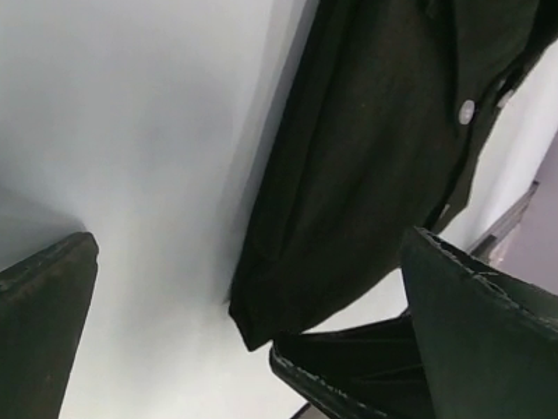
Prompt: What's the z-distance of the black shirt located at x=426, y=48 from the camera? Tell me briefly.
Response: About 21.2 cm.

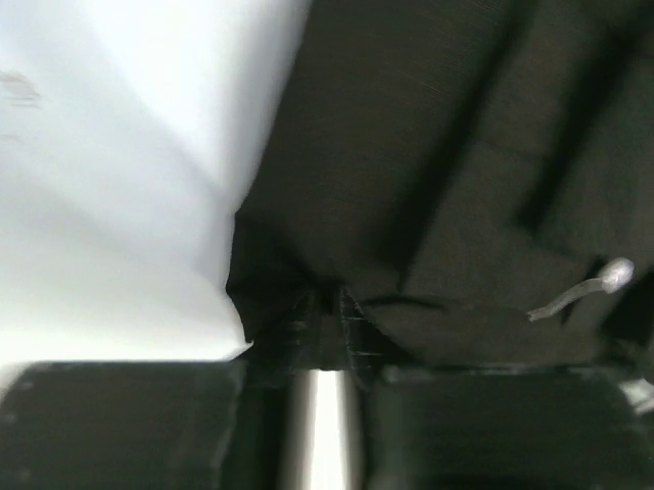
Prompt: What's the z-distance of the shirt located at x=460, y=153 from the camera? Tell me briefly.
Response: About 13.1 cm.

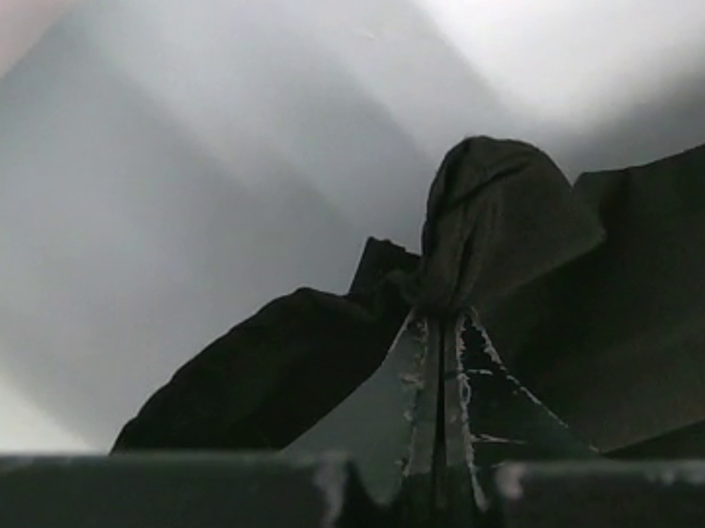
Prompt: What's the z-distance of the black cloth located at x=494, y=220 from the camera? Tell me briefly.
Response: About 13.3 cm.

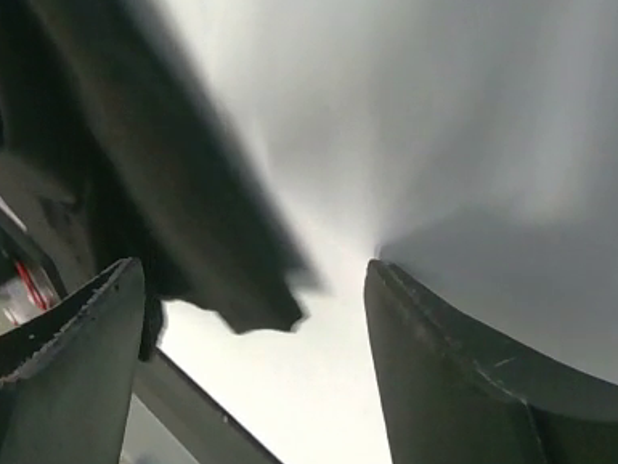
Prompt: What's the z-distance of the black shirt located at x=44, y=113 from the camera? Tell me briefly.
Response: About 19.5 cm.

